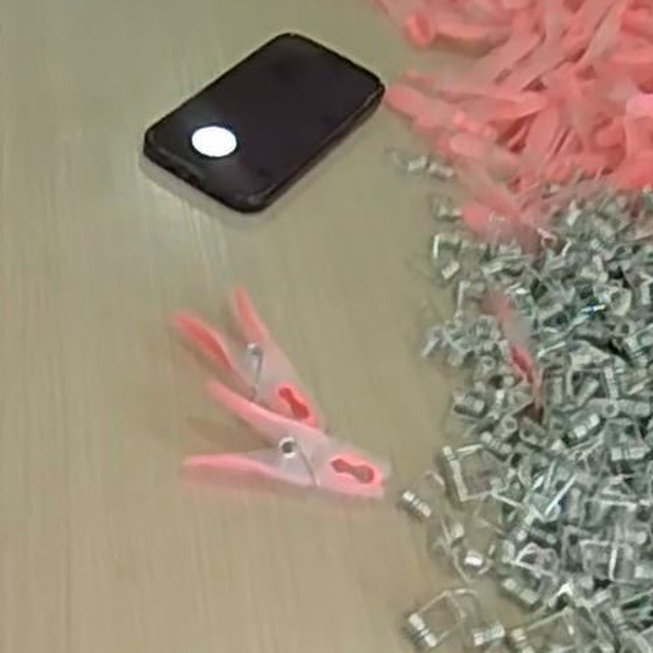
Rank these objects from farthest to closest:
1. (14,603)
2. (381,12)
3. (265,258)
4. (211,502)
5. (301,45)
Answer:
1. (381,12)
2. (301,45)
3. (265,258)
4. (211,502)
5. (14,603)

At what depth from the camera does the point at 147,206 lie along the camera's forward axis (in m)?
0.481

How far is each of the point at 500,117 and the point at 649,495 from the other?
0.273 m

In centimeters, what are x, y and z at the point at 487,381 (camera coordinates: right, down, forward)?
(7.2, 2.5, 44.6)

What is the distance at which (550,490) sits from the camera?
1.315 ft

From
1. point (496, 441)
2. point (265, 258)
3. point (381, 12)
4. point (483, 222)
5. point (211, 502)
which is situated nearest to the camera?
point (211, 502)

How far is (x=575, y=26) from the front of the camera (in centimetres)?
62.9

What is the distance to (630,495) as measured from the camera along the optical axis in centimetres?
39.9

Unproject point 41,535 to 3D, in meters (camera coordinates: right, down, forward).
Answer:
(-0.105, 0.077, 0.344)

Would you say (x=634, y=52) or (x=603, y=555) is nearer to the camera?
(x=603, y=555)

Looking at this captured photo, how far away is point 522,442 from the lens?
0.423m

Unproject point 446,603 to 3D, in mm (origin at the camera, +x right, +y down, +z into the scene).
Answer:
(45, 105, 366)

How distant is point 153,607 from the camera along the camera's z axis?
1.126 feet

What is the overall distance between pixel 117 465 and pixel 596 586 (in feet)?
0.631

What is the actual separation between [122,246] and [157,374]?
0.084 m

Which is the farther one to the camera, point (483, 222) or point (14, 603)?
point (483, 222)

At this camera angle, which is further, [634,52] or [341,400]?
[634,52]

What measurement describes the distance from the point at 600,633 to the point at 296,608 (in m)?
0.115

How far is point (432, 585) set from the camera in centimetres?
37.2

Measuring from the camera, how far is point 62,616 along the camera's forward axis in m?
0.328

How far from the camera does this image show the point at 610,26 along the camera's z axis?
62.2 centimetres

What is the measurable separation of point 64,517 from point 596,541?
20.8 centimetres

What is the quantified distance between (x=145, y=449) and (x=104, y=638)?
0.079 metres
